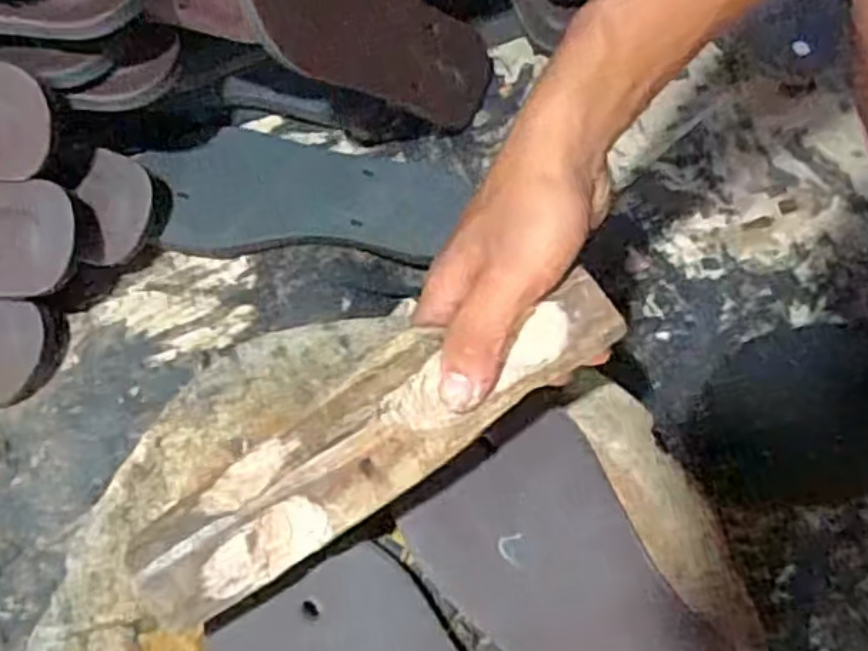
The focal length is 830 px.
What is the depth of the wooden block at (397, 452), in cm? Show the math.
Opposite edges: (135, 592), (599, 284)
Actual size ≈ 24.9 cm
Size in pixels = √((599 − 135)² + (592 − 284)²) = 557 px
Depth = focal length × actual size / size in pixels = 830 × 24.9 / 557 = 37.1 cm
